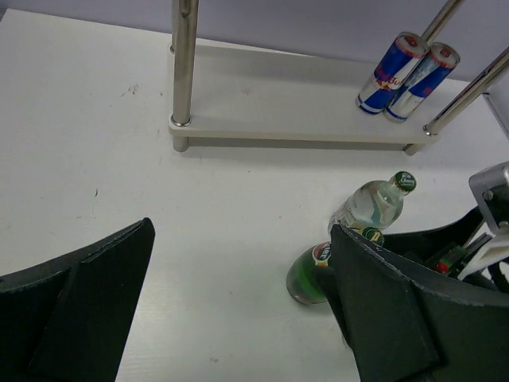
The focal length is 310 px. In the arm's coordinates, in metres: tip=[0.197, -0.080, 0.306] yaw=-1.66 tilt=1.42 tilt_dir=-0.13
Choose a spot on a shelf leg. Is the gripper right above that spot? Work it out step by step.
Shelf leg: at (184, 47)
Spot straight below the gripper: (191, 320)
Gap right in the picture: about -0.054 m
Gap up in the picture: about 0.262 m
Picture right, in the arm's axes = (cos(yaw), sin(yaw)) = (cos(-1.66), sin(-1.66)) = (-0.089, -0.996)
Picture up, in the arm's axes = (-sin(yaw), cos(yaw)) = (0.996, -0.089)
Move = gap right * picture right + gap up * picture up = -0.054 * (-0.089, -0.996) + 0.262 * (0.996, -0.089) = (0.266, 0.030) m
Goal = tip + move = (0.197, -0.080) + (0.266, 0.030) = (0.463, -0.050) m
Length of the move = sqrt(0.266^2 + 0.030^2) = 0.268 m
Lined up (within 0.02 m)? 0.268 >= 0.02, so no
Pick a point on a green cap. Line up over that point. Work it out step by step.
Green cap: at (406, 181)
Spot straight below the gripper: (191, 320)
Gap right in the picture: about 0.221 m
Gap up in the picture: about 0.142 m
Picture right, in the arm's axes = (cos(yaw), sin(yaw)) = (cos(-1.66), sin(-1.66)) = (-0.089, -0.996)
Picture up, in the arm's axes = (-sin(yaw), cos(yaw)) = (0.996, -0.089)
Move = gap right * picture right + gap up * picture up = 0.221 * (-0.089, -0.996) + 0.142 * (0.996, -0.089) = (0.122, -0.233) m
Goal = tip + move = (0.197, -0.080) + (0.122, -0.233) = (0.319, -0.313) m
Length of the move = sqrt(0.122^2 + (-0.233)^2) = 0.263 m
Already lined up (within 0.02 m)? 0.263 >= 0.02, so no
